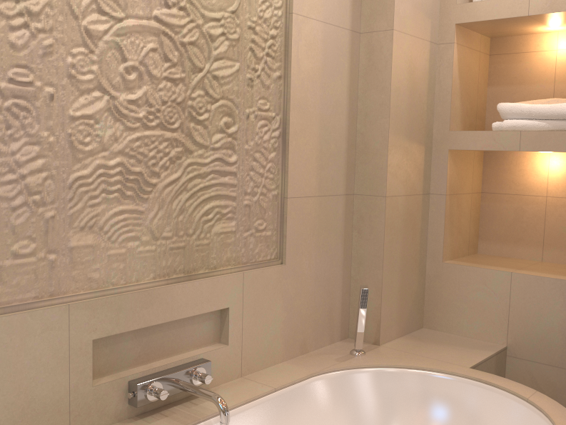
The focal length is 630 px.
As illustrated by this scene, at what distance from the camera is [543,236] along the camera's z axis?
9.24ft

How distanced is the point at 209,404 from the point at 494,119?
1882mm

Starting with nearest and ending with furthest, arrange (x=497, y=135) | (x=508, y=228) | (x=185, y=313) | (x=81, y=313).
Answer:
(x=81, y=313) → (x=185, y=313) → (x=497, y=135) → (x=508, y=228)

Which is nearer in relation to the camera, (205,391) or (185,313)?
(205,391)

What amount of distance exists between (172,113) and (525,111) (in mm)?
1457

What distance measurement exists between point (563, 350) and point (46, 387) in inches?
73.9

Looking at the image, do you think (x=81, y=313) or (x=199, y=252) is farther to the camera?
(x=199, y=252)

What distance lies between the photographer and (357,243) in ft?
8.44

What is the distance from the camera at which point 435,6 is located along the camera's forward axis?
266cm

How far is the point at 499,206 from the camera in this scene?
9.65 ft

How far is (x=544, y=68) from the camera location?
109 inches

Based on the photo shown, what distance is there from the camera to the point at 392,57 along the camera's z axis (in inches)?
95.5

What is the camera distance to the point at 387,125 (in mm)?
2456

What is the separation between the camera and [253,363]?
218 cm

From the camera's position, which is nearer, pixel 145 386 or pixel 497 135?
pixel 145 386

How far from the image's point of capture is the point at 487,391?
7.04 ft

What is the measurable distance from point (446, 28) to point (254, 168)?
1.14 metres

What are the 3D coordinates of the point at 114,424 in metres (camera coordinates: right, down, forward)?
(-0.46, 0.58, 1.75)

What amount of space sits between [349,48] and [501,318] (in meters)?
1.26

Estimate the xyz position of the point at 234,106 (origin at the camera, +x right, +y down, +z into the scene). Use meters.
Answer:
(-0.16, -0.34, 2.06)

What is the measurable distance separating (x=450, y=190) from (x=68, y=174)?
1.69 meters

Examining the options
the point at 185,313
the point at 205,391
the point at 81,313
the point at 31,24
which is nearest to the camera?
the point at 31,24

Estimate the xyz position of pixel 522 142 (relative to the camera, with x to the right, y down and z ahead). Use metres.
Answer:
(0.95, -0.28, 2.49)
